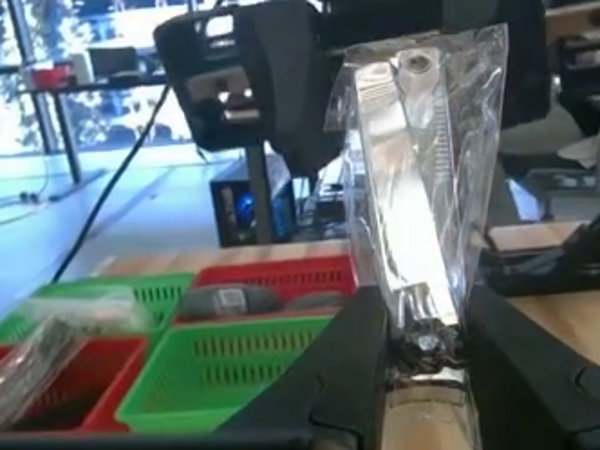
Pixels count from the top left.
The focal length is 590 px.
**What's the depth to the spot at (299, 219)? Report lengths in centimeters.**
It's 288.6 centimeters away.

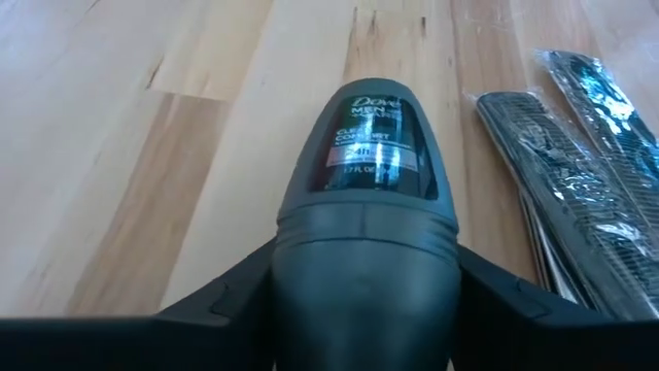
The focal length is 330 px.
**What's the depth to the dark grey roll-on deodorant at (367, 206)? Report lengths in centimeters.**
It's 7.2 centimeters away.

